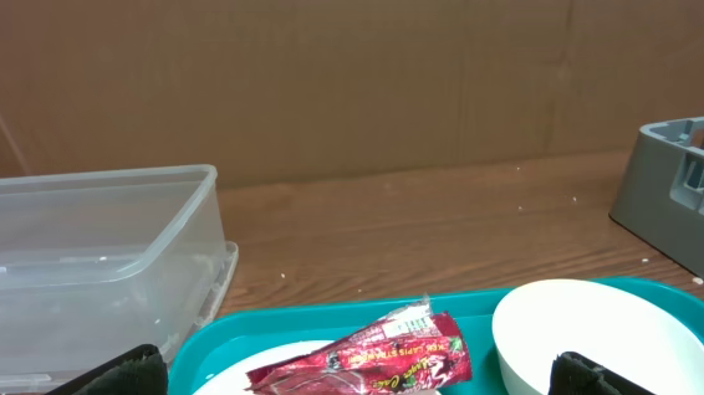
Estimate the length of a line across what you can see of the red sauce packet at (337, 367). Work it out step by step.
Physical size ≈ 13.5 cm
Endpoints: (252, 390), (462, 334)
Size in pixels = √((462 − 252)² + (390 − 334)²) = 217 px
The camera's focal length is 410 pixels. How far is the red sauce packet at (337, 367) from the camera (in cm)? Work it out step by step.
Distance = focal length × physical size ÷ size in pixels = 410 × 13.5 ÷ 217 = 25.5 cm
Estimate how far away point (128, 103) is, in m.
0.541
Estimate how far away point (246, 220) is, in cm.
51.4
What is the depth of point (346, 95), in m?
0.558
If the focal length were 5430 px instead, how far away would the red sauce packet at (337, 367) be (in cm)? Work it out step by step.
Distance = focal length × physical size ÷ size in pixels = 5430 × 13.5 ÷ 217 = 337.8 cm
